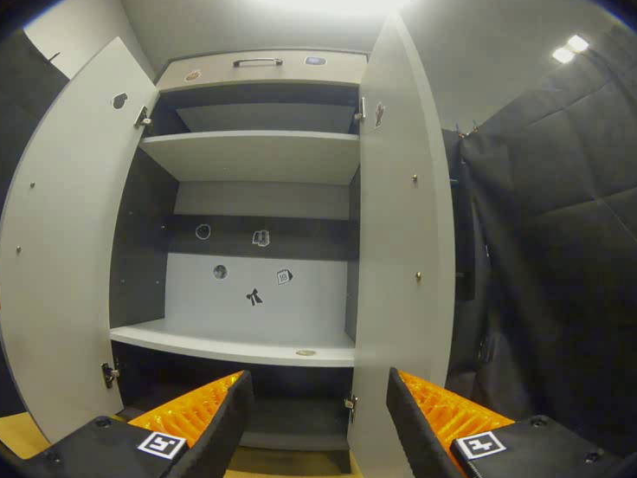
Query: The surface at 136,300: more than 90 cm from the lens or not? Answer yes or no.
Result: No.
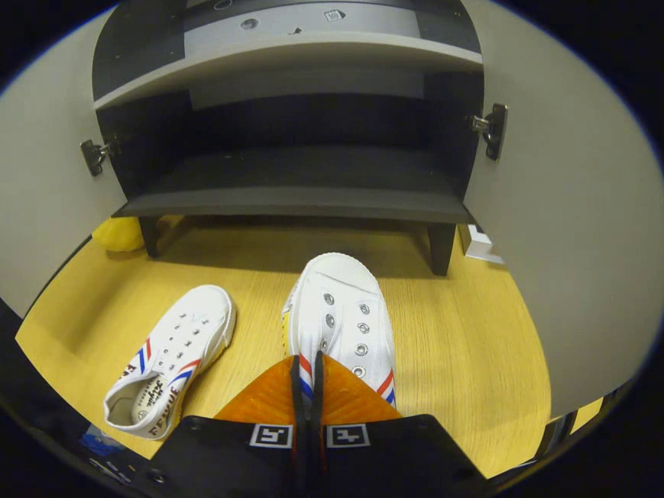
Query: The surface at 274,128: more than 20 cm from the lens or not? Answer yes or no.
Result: Yes.
